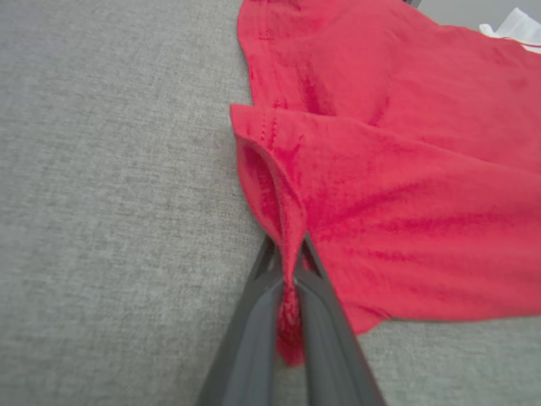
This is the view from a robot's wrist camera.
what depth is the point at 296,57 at 148 millimetres
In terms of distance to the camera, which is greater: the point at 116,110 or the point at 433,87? the point at 433,87
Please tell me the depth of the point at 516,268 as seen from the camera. 105 millimetres
